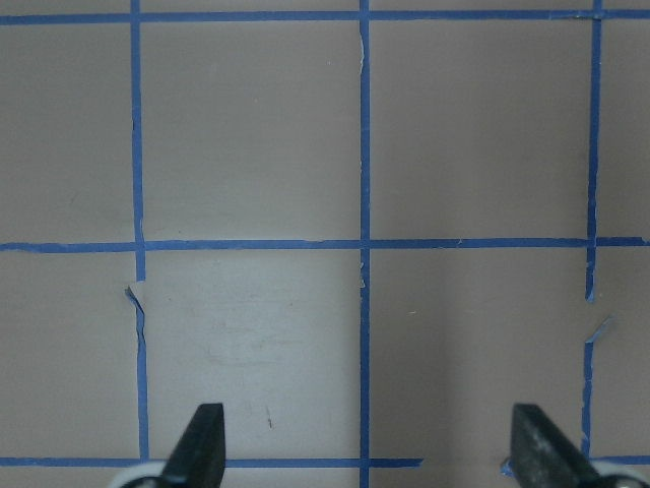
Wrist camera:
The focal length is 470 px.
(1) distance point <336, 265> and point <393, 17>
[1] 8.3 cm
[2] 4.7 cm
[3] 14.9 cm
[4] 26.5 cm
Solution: [4] 26.5 cm
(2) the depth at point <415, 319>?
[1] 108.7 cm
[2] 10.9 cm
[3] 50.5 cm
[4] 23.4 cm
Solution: [3] 50.5 cm
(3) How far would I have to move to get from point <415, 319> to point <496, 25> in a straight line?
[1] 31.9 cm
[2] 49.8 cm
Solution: [1] 31.9 cm
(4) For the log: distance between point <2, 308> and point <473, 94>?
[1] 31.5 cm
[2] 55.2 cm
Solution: [2] 55.2 cm
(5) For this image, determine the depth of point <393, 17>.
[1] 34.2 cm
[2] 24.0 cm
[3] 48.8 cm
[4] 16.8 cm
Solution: [3] 48.8 cm
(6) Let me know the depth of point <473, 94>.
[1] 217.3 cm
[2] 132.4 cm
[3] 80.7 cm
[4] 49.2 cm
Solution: [4] 49.2 cm
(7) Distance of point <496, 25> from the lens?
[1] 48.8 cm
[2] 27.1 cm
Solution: [1] 48.8 cm
